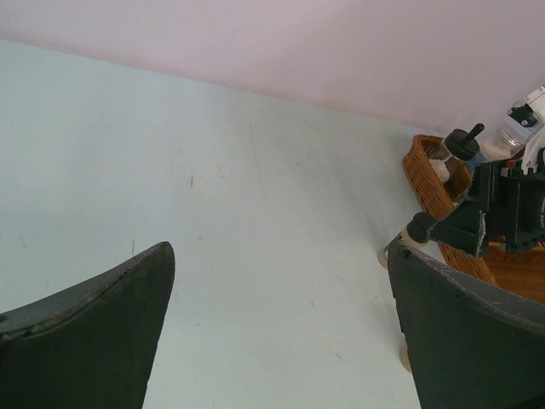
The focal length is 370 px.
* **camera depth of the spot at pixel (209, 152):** 0.60 metres
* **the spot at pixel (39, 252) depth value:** 0.41 metres
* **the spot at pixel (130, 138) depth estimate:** 0.56 metres
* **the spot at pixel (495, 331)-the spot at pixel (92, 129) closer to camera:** the spot at pixel (495, 331)
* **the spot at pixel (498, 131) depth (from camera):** 0.69 metres
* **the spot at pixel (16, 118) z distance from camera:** 0.52 metres
